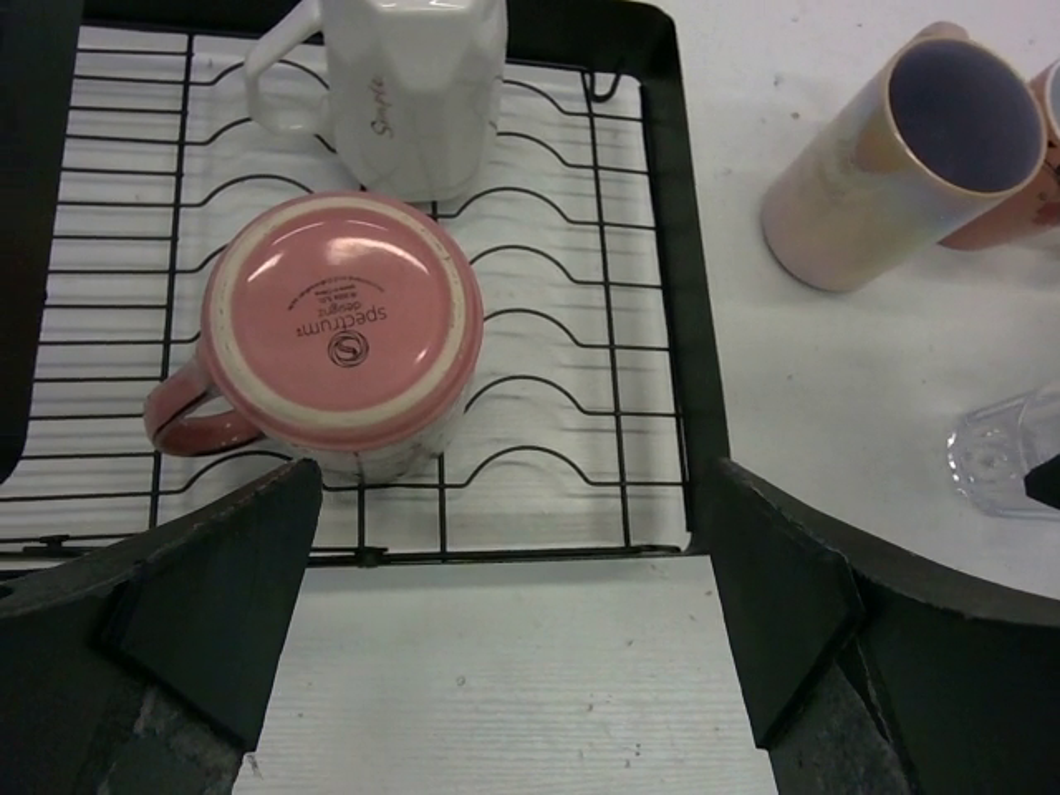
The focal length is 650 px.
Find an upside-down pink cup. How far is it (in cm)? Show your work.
Pixel: (340, 323)
Opposite edges: (202, 313), (479, 353)
Apparent size = √((479 − 202)² + (353 − 313)²) = 280 px
Real size ≈ 8.3 cm
Depth = focal length × real size ÷ apparent size = 650 × 8.3 ÷ 280 = 19.3 cm
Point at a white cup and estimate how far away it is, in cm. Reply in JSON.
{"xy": [416, 85], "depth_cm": 25.5}
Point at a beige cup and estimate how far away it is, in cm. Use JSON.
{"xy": [886, 139], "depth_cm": 28.8}
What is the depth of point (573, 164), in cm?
37.0
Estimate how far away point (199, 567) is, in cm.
10.1
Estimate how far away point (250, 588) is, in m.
0.117
